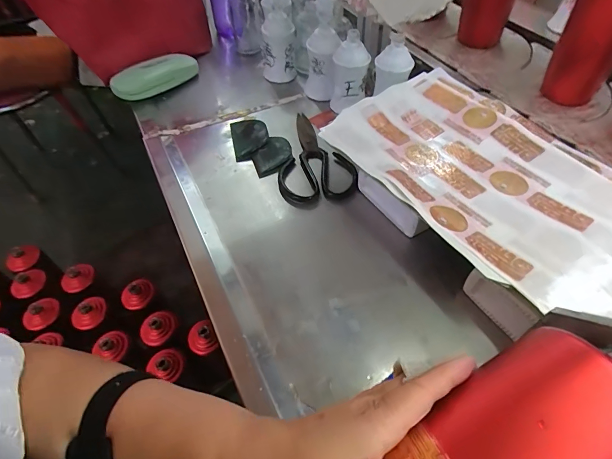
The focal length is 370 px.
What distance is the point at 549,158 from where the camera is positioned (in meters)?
0.43

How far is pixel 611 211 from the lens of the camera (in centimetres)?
37.9

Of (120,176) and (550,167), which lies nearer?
(550,167)

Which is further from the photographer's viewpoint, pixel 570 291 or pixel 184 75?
pixel 184 75

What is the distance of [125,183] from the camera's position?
1.39 meters

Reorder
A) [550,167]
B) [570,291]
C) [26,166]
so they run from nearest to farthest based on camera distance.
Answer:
[570,291]
[550,167]
[26,166]

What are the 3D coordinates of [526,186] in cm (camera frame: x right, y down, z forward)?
(24.6, -4.8, 41.4)

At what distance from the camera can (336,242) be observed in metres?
0.46

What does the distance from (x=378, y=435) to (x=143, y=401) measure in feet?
0.52

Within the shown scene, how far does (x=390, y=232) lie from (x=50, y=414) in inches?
14.30

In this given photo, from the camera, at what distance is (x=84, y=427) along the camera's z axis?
25.0cm

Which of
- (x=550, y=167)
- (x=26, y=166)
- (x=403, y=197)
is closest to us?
(x=403, y=197)

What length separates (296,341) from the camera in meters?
0.36

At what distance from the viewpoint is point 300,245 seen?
46.0 centimetres

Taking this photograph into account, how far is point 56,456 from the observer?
0.24 m

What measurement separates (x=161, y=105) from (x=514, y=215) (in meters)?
0.56

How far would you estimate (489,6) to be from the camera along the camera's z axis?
625 mm

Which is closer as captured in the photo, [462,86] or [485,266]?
[485,266]

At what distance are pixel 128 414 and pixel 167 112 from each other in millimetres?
499

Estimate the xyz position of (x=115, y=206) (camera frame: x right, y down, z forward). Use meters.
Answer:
(-0.703, -0.086, 1.370)

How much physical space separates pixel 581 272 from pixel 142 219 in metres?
1.34

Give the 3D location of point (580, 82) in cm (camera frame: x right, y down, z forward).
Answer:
(38.7, -20.8, 52.4)

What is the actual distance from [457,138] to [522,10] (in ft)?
1.45
